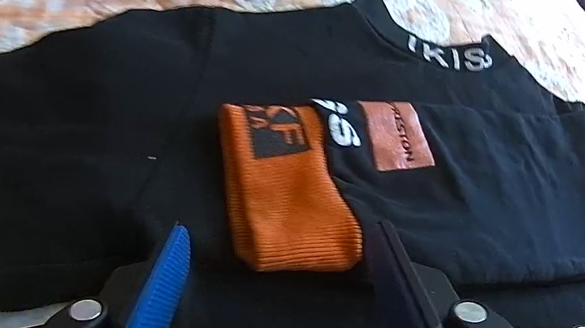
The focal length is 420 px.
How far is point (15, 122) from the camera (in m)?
0.173
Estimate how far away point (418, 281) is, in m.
0.084
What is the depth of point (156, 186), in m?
0.170
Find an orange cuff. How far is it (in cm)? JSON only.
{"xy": [287, 200], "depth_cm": 18.7}
